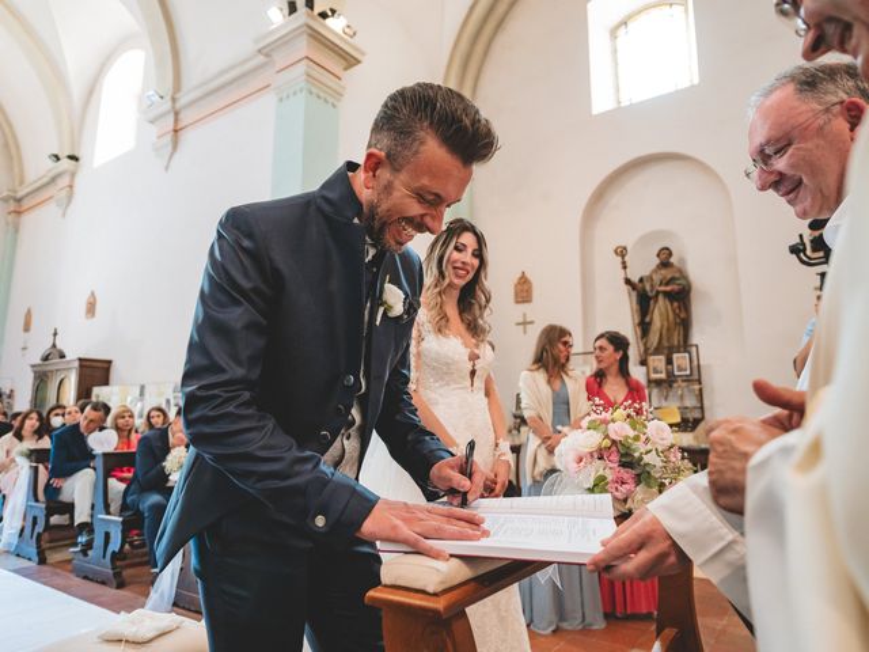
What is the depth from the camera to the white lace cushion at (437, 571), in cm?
88.7
